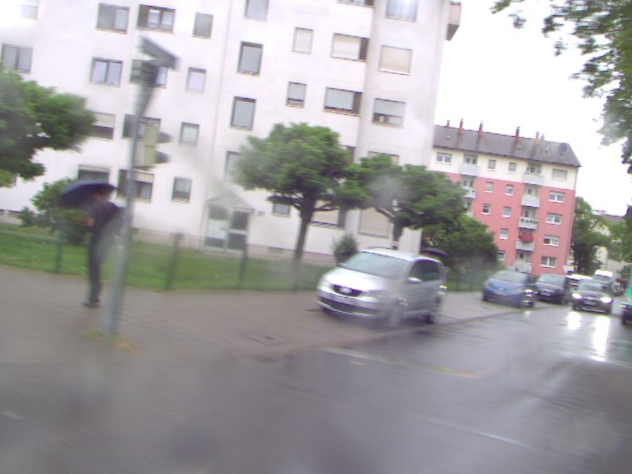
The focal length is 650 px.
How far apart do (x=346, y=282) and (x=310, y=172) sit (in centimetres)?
654

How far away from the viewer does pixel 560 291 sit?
1409 inches

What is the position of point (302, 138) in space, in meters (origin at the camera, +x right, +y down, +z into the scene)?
(-0.42, -3.12, 21.43)

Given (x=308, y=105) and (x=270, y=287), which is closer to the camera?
(x=270, y=287)

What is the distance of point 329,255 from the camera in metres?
33.3

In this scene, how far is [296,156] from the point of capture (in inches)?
792

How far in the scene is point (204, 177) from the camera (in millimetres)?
33493

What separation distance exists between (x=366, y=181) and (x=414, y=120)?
8.19m

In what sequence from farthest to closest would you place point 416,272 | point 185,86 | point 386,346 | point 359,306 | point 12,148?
point 185,86, point 12,148, point 416,272, point 359,306, point 386,346

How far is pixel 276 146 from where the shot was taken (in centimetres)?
2107

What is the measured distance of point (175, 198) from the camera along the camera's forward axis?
110 ft

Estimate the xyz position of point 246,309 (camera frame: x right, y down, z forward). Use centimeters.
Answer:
(-134, 137, 1270)

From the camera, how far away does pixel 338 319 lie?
562 inches

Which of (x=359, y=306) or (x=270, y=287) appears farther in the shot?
(x=270, y=287)

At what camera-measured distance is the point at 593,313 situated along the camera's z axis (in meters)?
31.5

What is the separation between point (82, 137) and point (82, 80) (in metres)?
17.5

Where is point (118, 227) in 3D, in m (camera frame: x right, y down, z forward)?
(-3.12, -0.14, 10.46)

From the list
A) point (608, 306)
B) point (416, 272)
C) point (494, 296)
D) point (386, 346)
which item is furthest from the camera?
point (608, 306)

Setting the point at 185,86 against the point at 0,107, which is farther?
the point at 185,86

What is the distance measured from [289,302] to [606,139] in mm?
24985

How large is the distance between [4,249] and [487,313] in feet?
47.8

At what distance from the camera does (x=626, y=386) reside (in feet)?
34.0

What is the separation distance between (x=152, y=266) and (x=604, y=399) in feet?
40.3
